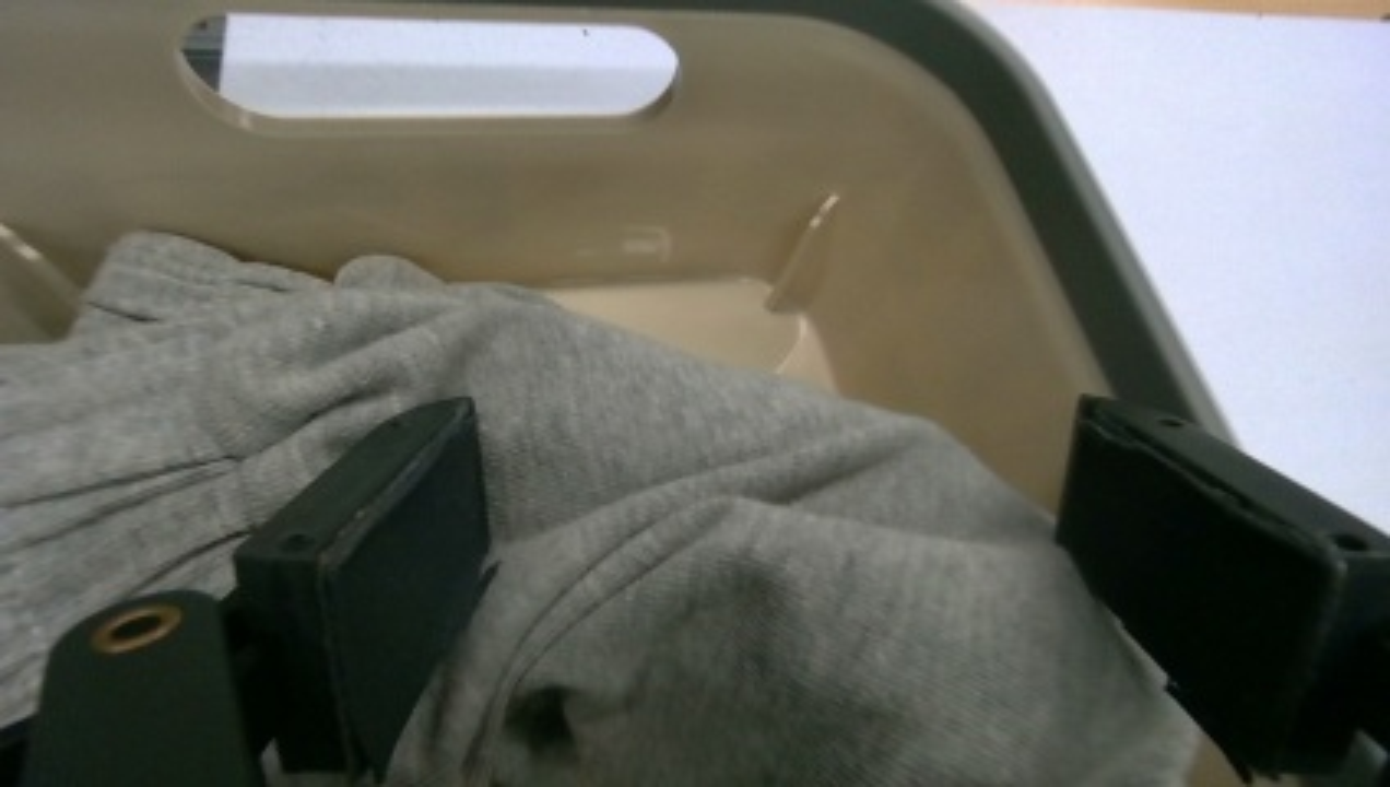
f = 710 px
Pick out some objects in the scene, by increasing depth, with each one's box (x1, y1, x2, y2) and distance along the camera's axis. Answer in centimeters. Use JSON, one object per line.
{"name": "gray cloth", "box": [0, 233, 1193, 787], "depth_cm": 9.9}
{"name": "beige plastic bin", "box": [0, 0, 1220, 505], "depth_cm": 15.8}

